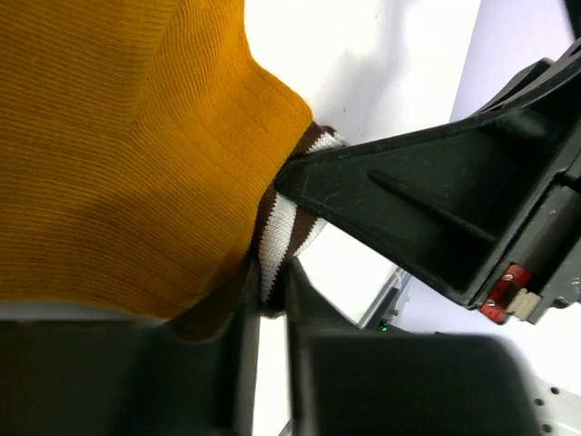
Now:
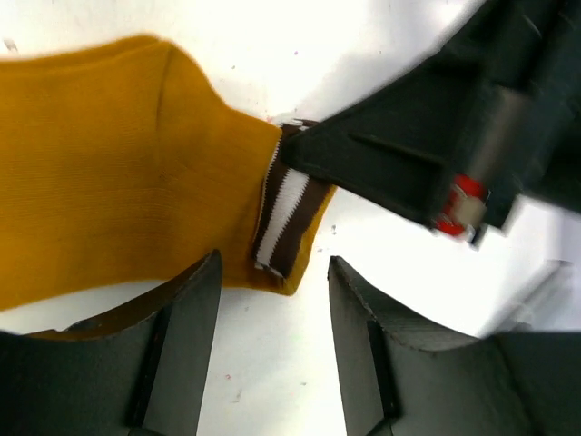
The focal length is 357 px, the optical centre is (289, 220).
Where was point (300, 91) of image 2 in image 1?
[308, 47]
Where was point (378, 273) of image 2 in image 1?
[326, 259]
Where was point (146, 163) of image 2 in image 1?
[134, 128]
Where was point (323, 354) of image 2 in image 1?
[273, 348]
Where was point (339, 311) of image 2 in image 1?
on the gripper
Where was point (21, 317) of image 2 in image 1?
out of view
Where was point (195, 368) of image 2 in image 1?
on the gripper
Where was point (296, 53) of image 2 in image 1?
out of view
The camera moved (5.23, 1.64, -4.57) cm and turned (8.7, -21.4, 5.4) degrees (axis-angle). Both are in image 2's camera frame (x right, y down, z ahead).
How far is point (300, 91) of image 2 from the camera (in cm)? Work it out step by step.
In image 1: (308, 47)
Lens distortion: small
Without the rotation = (308, 47) rotated by (-8.7, 21.4, -5.4) degrees = (430, 91)
Shift in x = 430 - 300 = 130 px
Pixels from centre = 430 - 289 = 141 px
Depth = (focal length * move right - pixels from centre * move ahead) / shift = (357 * 5.23 - 141 * (-4.57)) / 130 = (1867.11 - (-644.37)) / 130 = 2511.48 / 130 = 19.3 cm
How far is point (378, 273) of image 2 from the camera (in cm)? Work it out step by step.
In image 1: (326, 259)
Lens distortion: small
Without the rotation = (326, 259) rotated by (-8.7, 21.4, -5.4) degrees = (484, 313)
Shift in x = 484 - 378 = 106 px
Pixels from centre = 484 - 289 = 195 px
Depth = (focal length * move right - pixels from centre * move ahead) / shift = (357 * 5.23 - 195 * (-4.57)) / 106 = (1867.11 - (-891.15)) / 106 = 2758.26 / 106 = 26.0 cm
